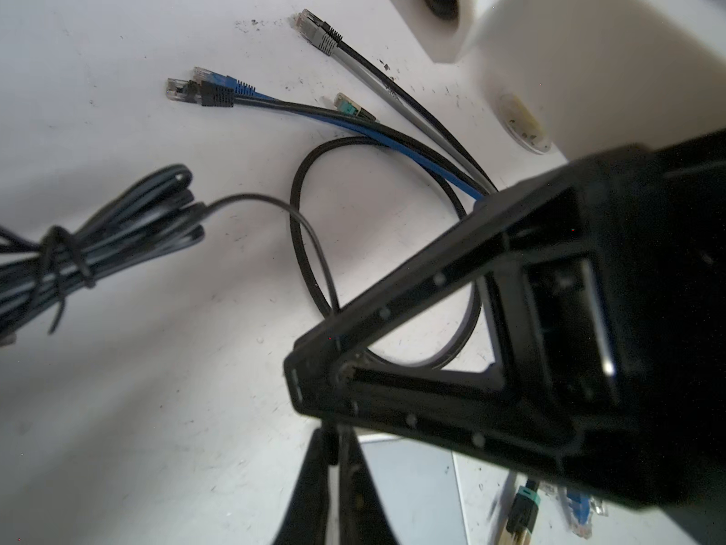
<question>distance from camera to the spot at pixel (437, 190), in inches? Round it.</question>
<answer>Roughly 12 in.</answer>
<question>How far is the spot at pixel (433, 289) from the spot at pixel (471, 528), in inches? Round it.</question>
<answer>Roughly 8 in.</answer>
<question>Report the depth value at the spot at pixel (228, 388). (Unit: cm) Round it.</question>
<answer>Roughly 16 cm.</answer>
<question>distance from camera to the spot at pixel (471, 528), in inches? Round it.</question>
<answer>Roughly 8 in.</answer>
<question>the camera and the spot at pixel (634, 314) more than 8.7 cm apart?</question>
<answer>Nope.</answer>
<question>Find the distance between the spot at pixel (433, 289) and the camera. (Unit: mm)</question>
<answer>Roughly 72 mm.</answer>
